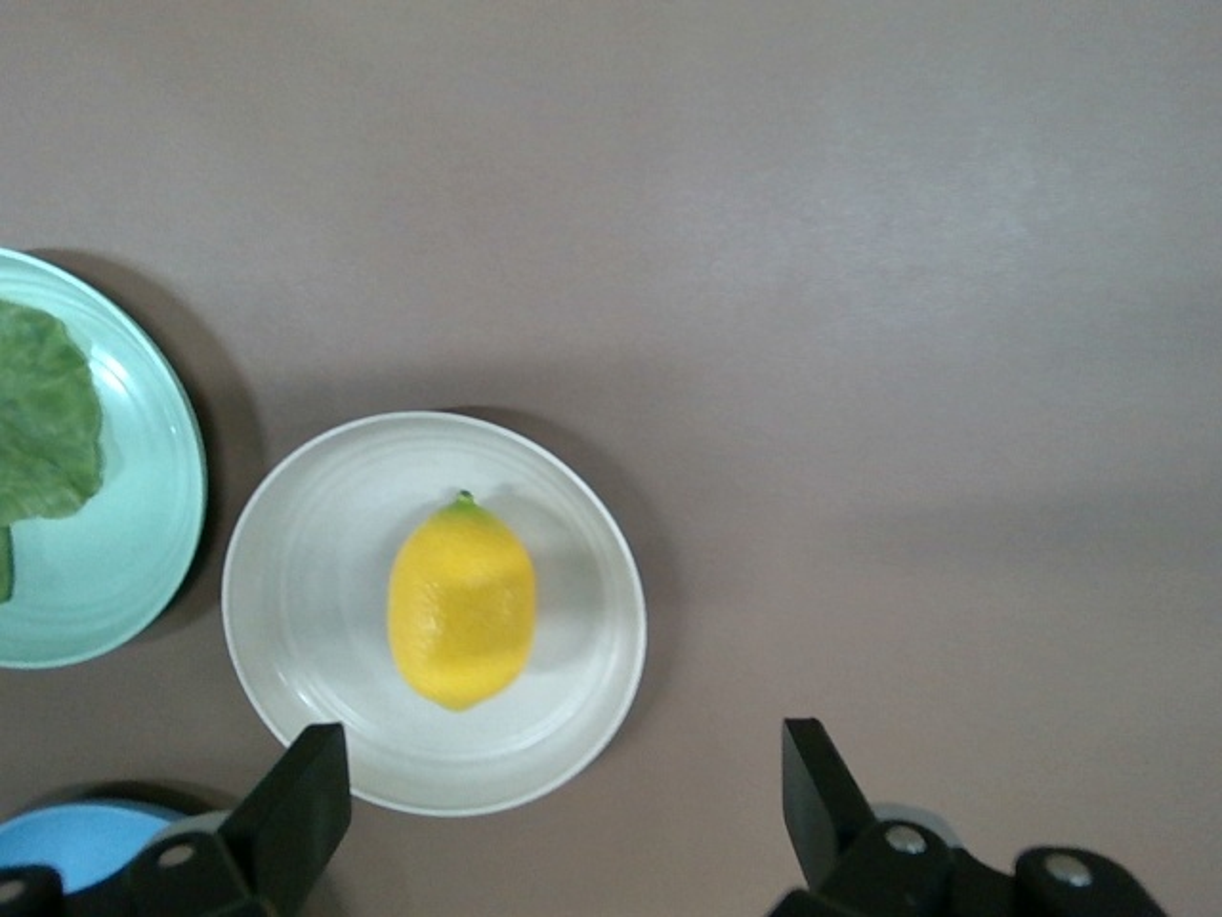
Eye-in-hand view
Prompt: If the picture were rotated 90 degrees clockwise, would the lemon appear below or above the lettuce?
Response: Below.

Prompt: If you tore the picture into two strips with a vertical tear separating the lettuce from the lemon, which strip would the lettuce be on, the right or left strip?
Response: Left.

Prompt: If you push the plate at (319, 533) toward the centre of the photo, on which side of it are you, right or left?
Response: Left.

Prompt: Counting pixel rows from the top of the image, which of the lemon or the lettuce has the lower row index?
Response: The lettuce.

